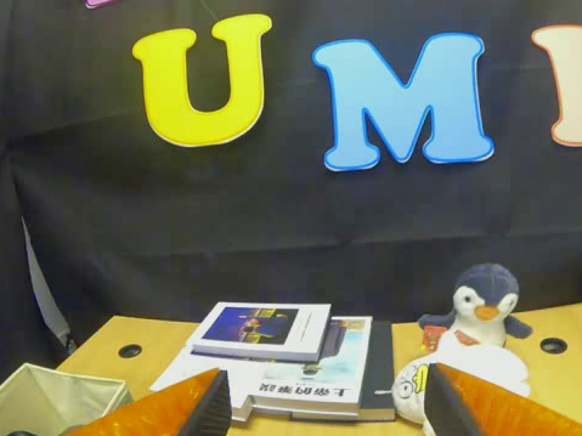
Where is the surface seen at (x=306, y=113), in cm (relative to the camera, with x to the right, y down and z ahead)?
(3.0, -24.6, 79.2)

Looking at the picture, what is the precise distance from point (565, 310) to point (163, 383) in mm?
776

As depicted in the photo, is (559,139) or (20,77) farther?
(20,77)

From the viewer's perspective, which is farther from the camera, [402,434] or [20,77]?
[20,77]

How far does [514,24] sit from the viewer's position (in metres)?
0.627

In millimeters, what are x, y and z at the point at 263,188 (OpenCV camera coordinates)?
(-61, -72, 862)

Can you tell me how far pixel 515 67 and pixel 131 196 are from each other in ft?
3.050

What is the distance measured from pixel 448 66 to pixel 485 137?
180 millimetres

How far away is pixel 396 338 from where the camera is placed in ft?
2.374

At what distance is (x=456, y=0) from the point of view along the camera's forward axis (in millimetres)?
647

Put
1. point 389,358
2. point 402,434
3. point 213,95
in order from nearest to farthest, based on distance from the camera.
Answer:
point 402,434 < point 389,358 < point 213,95

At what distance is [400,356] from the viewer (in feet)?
2.170

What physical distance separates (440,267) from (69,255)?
38.59 inches

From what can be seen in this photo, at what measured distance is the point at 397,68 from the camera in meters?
0.721

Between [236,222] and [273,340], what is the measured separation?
360 millimetres

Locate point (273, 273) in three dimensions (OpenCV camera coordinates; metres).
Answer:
(-0.040, 0.148, 0.912)

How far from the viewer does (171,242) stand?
3.110 ft

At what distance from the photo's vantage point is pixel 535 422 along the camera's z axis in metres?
0.085

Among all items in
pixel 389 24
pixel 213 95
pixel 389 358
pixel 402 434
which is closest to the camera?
pixel 402 434

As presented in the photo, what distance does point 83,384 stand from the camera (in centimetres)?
44.5

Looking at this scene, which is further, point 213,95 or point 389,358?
point 213,95

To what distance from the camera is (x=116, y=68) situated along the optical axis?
849mm

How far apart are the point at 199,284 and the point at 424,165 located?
2.033ft
